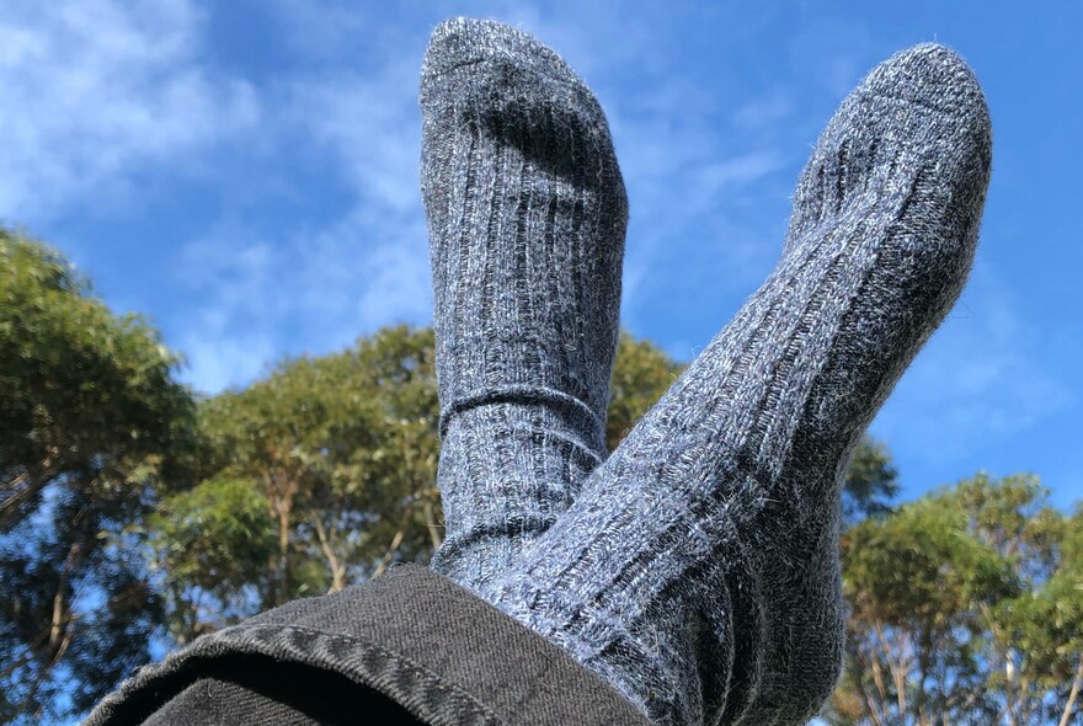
Range to the gray knit sock at (515, 284)?
=> 74.9 cm
Range to point (604, 208)?
=> 81.6 cm
Range to point (903, 181)?
=> 65.4 cm
Range to point (577, 588)?
=> 53.2 cm
Range to point (540, 207)?
=> 78.8 cm
Calculate the distance from the gray knit sock at (515, 284) to point (604, 208).
=> 9.2 cm
What's the length of the vector from point (540, 207) to point (577, 588)?
=> 30.0 cm
